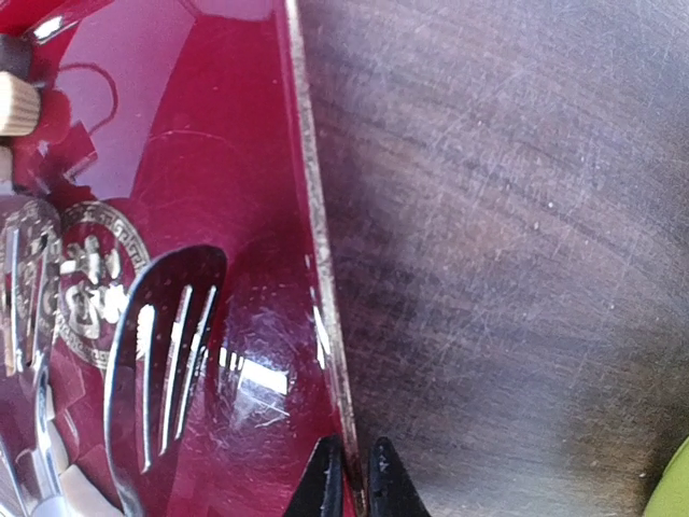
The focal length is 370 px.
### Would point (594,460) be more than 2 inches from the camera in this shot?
yes

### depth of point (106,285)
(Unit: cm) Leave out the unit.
9.2

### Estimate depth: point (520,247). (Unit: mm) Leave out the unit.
87

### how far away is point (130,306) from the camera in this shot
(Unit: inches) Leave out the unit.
3.6

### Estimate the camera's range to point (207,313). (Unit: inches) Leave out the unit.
3.6

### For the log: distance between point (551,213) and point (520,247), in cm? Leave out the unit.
1.3

